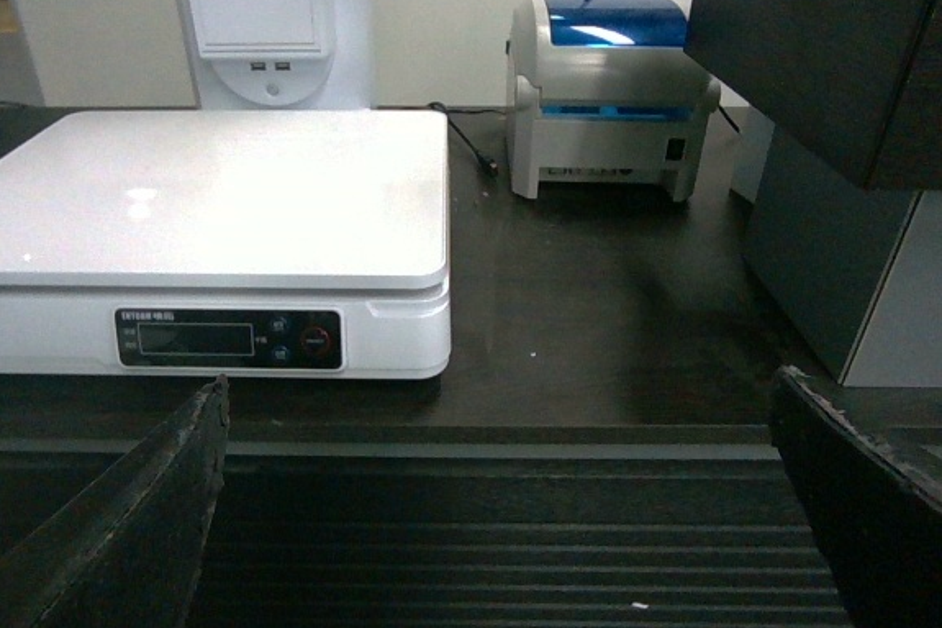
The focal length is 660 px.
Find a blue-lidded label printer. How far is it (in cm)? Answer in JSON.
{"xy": [611, 105], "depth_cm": 59.5}
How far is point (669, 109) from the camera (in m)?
0.596
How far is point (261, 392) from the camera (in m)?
0.407
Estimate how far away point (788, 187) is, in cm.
46.9
